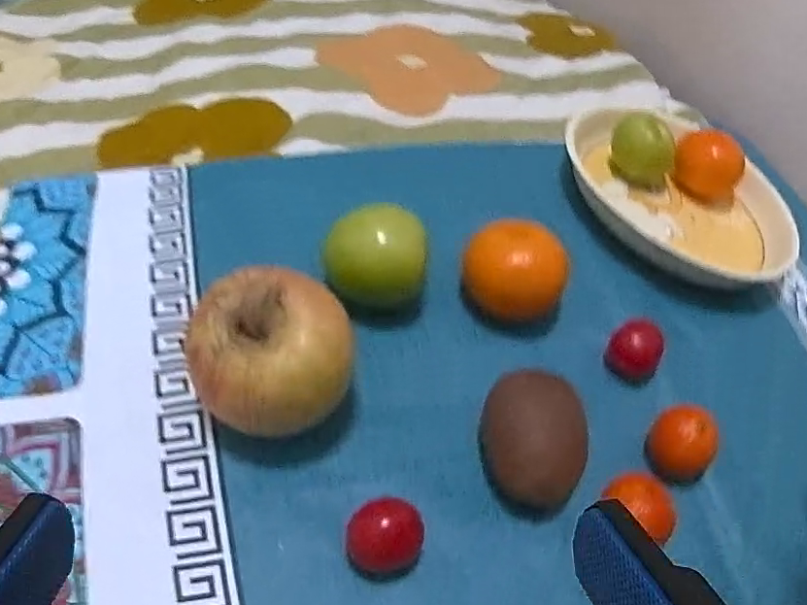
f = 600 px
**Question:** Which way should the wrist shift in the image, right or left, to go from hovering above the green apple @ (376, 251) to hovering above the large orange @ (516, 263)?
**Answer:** right

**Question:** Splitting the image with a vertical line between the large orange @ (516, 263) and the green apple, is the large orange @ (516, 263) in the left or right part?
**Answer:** right

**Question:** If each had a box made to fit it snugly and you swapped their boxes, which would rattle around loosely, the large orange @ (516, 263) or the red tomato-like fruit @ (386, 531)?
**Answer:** the red tomato-like fruit

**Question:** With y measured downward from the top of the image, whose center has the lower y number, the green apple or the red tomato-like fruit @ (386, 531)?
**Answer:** the green apple

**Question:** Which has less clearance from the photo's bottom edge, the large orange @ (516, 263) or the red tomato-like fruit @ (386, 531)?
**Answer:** the red tomato-like fruit

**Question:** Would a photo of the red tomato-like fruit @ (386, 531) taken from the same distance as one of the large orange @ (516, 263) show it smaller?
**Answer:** yes

